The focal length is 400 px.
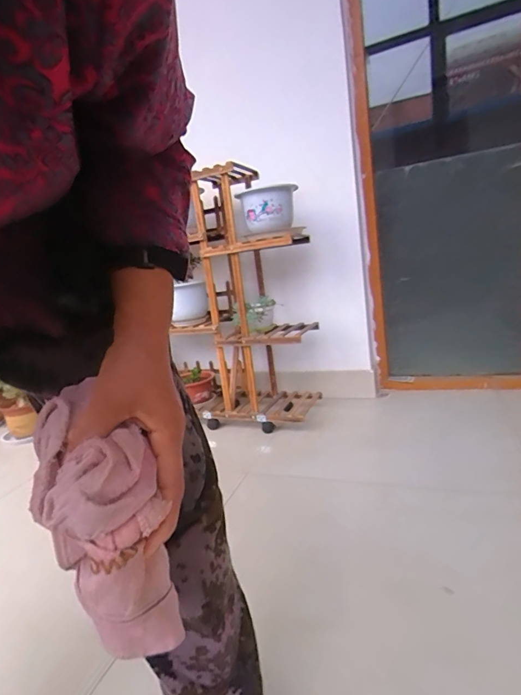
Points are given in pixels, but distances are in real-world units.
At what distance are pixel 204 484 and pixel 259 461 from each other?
1.209 m

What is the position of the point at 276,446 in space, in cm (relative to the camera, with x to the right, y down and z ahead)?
(6.2, 39.9, 162.0)

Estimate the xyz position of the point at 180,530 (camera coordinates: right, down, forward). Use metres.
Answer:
(-0.078, 0.177, 0.387)

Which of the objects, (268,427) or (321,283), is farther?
(321,283)

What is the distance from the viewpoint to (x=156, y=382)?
0.281 metres

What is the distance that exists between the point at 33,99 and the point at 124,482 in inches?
7.83

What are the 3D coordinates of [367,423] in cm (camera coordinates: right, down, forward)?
(44.5, 31.6, 167.0)

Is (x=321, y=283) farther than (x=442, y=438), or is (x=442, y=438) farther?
(x=321, y=283)

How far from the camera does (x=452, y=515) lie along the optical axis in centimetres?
109.7

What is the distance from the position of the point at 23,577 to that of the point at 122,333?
2.351m

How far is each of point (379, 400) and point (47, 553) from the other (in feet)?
6.227

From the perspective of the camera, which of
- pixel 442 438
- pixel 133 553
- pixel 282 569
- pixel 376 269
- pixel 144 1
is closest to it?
pixel 144 1

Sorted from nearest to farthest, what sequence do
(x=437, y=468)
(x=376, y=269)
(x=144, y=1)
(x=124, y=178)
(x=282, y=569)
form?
1. (x=144, y=1)
2. (x=124, y=178)
3. (x=282, y=569)
4. (x=437, y=468)
5. (x=376, y=269)

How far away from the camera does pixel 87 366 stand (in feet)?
1.232

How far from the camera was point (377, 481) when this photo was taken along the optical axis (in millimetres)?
1269

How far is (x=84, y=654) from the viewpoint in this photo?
6.401 feet

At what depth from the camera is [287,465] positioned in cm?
151.5

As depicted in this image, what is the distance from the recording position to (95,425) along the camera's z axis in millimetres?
251

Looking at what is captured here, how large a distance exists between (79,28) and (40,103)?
0.116ft

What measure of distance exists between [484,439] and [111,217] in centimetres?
143.3

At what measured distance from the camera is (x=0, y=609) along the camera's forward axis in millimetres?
1888

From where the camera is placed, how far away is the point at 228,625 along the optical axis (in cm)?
44.3

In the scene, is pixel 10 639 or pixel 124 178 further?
pixel 10 639
